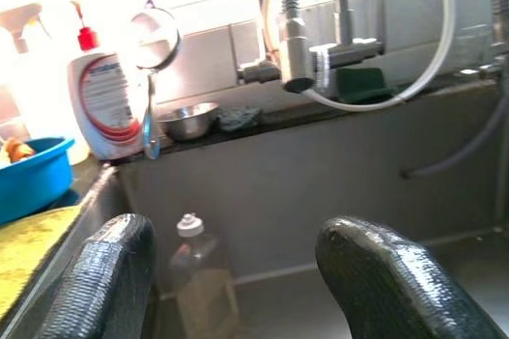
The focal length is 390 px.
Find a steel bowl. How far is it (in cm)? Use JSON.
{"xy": [189, 123], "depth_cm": 49.8}
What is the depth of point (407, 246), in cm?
7.2
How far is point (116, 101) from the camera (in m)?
0.49
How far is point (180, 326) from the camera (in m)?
0.53
